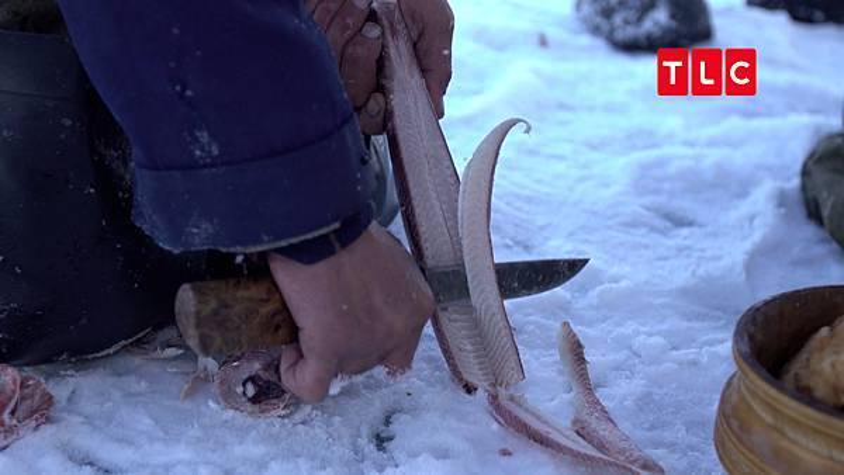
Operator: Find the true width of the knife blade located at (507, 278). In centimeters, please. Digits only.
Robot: 2.5
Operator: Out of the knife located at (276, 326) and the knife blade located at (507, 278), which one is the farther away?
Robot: knife blade
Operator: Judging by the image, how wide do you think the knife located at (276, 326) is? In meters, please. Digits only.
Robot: 0.042
